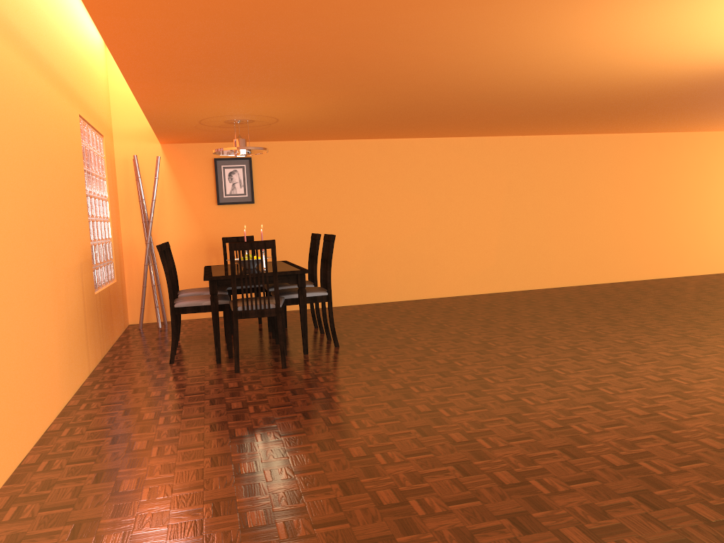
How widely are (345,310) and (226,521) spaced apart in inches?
170

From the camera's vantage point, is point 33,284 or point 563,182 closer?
point 33,284

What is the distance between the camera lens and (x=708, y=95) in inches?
192

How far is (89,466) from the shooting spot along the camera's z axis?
7.98ft

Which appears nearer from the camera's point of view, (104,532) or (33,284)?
(104,532)

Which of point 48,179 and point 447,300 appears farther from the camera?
point 447,300

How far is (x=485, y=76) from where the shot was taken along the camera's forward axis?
377 centimetres

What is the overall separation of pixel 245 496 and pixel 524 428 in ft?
3.88

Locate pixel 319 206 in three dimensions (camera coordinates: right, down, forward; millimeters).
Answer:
(-438, -670, 6419)

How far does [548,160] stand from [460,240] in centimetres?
137

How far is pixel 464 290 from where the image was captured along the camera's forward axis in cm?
687

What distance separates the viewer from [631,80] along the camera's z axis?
4163mm

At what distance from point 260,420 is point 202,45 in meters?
1.72

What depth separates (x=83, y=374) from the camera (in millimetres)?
3824

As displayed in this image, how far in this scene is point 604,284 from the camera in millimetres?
7184

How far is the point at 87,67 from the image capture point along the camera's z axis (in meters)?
4.76

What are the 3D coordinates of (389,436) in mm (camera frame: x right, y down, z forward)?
(112, 680, 2584)

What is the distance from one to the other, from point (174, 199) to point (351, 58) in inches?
134

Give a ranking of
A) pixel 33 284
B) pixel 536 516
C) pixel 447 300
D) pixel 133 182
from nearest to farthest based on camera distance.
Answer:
pixel 536 516 → pixel 33 284 → pixel 133 182 → pixel 447 300

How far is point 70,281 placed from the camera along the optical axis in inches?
143

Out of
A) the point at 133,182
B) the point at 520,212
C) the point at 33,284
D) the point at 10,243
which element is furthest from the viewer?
the point at 520,212

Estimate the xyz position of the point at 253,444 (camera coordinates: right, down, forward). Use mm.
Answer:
(-446, 710, 2576)

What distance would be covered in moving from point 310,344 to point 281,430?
6.13 ft
